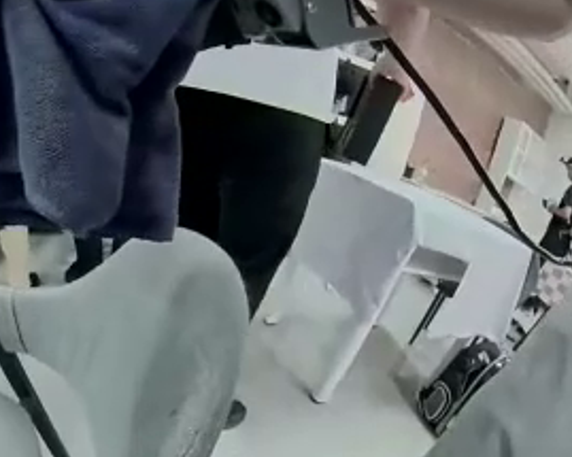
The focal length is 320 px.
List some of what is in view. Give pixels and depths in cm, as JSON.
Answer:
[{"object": "white chair", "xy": [371, 268], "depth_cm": 104.7}]

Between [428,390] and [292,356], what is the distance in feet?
2.03

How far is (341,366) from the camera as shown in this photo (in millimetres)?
1137

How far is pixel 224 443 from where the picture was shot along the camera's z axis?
86.7 centimetres

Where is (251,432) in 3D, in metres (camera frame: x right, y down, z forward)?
(-0.067, 0.668, 0.951)

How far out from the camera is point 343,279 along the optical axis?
115.7 centimetres

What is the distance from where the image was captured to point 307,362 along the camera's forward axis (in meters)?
1.42

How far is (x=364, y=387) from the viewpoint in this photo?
1397 millimetres

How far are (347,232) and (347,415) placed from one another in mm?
695

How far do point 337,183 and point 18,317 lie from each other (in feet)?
3.62

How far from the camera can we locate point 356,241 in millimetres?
1124

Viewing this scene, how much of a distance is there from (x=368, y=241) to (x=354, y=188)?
19.4 centimetres

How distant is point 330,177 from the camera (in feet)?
4.20

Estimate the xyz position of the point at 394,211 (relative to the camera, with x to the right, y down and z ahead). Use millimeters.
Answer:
(306, -54, 1001)

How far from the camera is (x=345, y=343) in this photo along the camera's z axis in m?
1.11
